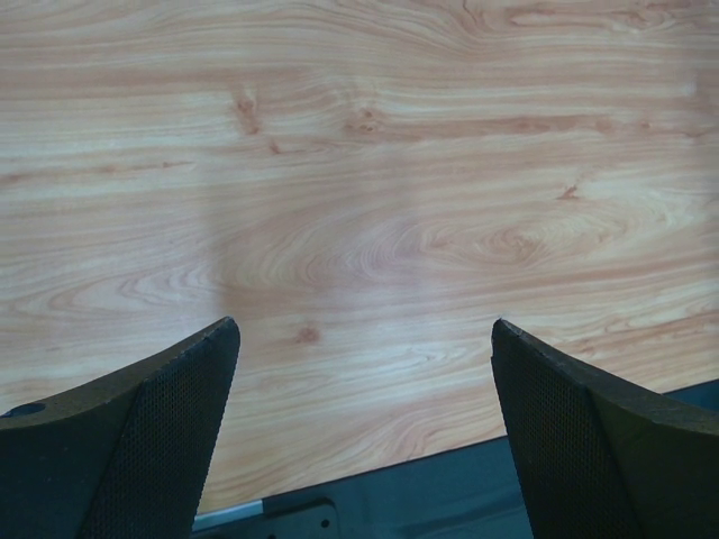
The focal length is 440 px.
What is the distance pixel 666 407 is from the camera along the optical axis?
7.8cm

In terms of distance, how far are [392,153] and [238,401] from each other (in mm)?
222

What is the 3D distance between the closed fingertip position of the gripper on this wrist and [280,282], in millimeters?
188

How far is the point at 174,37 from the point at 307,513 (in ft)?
1.180

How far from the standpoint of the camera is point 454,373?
0.365 metres

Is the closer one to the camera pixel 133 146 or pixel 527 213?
pixel 133 146

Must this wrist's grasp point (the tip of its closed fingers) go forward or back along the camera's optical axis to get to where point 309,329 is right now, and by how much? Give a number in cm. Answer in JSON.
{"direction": "forward", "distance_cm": 18.3}

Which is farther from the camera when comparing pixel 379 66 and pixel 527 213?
pixel 527 213

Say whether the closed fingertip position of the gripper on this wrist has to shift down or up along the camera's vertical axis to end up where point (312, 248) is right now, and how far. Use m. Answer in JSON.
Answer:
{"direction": "up", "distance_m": 0.039}

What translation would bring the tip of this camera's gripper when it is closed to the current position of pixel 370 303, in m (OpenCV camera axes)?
(0.004, 0.004, 0.195)

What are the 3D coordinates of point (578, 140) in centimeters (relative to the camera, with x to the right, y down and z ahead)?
(19.1, -11.9, 39.3)

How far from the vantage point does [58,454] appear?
6.3 cm

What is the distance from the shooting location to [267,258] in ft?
1.060

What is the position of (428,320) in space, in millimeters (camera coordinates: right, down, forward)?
(50, 39, 358)

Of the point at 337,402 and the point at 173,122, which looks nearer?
the point at 173,122

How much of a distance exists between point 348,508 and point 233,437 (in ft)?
0.352

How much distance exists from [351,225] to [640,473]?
28.5 centimetres

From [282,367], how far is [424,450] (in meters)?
0.137

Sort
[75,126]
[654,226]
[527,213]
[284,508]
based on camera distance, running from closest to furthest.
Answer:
[75,126] → [284,508] → [527,213] → [654,226]

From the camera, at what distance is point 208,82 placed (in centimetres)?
31.0

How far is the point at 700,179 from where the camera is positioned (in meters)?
0.432

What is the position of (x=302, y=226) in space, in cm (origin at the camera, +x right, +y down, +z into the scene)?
(-4.8, -3.5, 32.9)

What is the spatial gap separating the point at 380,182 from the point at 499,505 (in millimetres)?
292

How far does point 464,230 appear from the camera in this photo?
36.5cm

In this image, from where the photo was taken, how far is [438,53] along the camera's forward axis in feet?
1.168

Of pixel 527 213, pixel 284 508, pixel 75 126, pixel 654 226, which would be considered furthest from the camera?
pixel 654 226

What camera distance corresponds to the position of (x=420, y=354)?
35.6 centimetres
